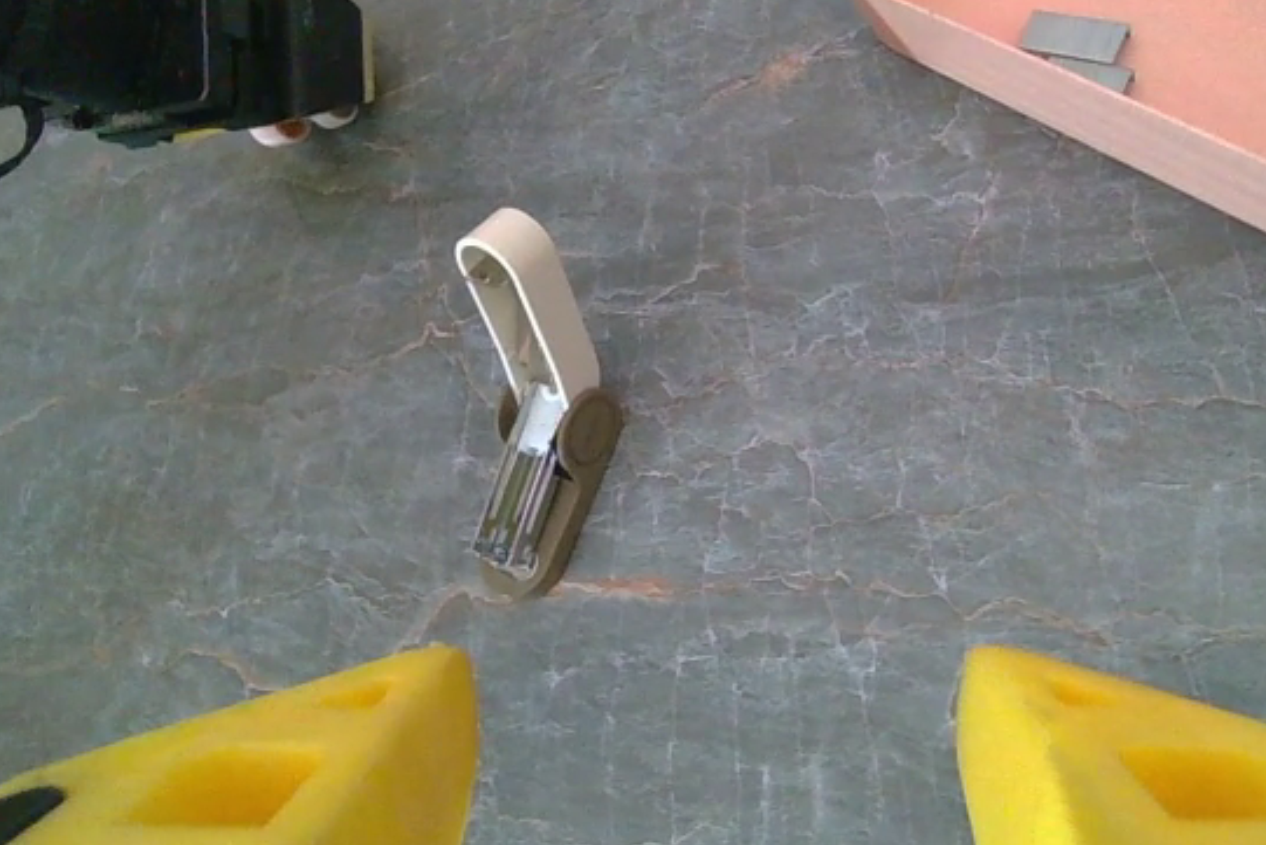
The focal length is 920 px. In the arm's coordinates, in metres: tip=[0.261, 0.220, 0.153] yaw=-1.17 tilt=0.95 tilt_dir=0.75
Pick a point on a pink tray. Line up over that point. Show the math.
Pink tray: pixel (1173, 143)
Where the gripper would land: (983, 719)
Offset right in the image: about 0.062 m
Offset up in the image: about 0.115 m
Image right, in the arm's axes = (cos(yaw), sin(yaw)) = (cos(-1.17), sin(-1.17)) = (0.390, -0.921)
Image up, in the arm's axes = (-sin(yaw), cos(yaw)) = (0.921, 0.390)
Move = offset right * image right + offset up * image up = 0.062 * (0.390, -0.921) + 0.115 * (0.921, 0.390) = (0.130, -0.012) m
Goal = tip + move = (0.261, 0.220) + (0.130, -0.012) = (0.391, 0.208) m
Length of the move = sqrt(0.130^2 + (-0.012)^2) = 0.131 m
Lined up before moving (within 0.02 m)? 0.131 >= 0.02, so no
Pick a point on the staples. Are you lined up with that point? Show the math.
Staples: pixel (1075, 33)
Where the gripper would land: (983, 719)
Offset right in the image: about 0.048 m
Offset up in the image: about 0.172 m
Image right, in the arm's axes = (cos(yaw), sin(yaw)) = (cos(-1.17), sin(-1.17)) = (0.390, -0.921)
Image up, in the arm's axes = (-sin(yaw), cos(yaw)) = (0.921, 0.390)
Move = offset right * image right + offset up * image up = 0.048 * (0.390, -0.921) + 0.172 * (0.921, 0.390) = (0.177, 0.023) m
Goal = tip + move = (0.261, 0.220) + (0.177, 0.023) = (0.438, 0.243) m
Length of the move = sqrt(0.177^2 + 0.023^2) = 0.178 m
Lined up (within 0.02 m)? 0.178 >= 0.02, so no
